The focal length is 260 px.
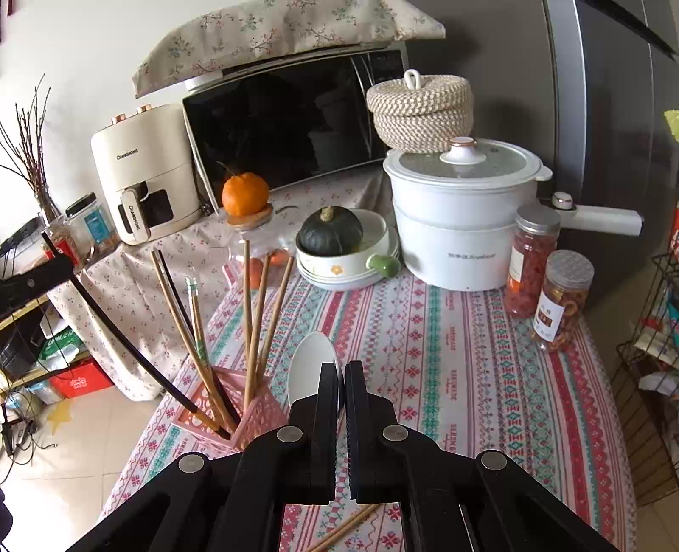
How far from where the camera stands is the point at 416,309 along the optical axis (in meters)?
0.437

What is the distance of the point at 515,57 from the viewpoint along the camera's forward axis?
1.396 ft

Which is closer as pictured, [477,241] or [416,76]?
[477,241]

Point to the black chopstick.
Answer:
(127, 344)

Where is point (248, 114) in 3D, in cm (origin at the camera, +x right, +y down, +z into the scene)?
(-17.6, -32.4, 50.8)

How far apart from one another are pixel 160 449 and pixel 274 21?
702 millimetres

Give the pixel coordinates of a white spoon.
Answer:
(311,365)

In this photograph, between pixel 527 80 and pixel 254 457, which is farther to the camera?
pixel 527 80

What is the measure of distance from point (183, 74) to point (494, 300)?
0.623 metres

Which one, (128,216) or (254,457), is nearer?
(254,457)

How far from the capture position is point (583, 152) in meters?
0.397

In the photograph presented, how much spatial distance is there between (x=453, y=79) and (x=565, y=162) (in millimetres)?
279

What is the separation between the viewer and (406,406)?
0.321 meters

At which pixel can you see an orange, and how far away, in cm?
(245, 192), 47.6 cm

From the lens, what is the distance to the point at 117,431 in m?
0.653

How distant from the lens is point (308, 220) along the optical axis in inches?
19.52

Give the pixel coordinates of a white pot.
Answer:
[462,212]

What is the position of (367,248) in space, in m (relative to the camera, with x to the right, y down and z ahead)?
(0.039, -0.053, 0.450)

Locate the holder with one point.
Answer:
[237,406]

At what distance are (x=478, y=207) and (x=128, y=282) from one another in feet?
2.423

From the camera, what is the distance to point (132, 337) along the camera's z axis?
25.68 inches

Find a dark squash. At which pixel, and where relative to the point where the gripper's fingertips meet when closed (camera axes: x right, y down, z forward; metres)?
(340, 241), offset (-0.002, -0.102, 0.337)

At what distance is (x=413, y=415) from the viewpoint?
31.1 centimetres
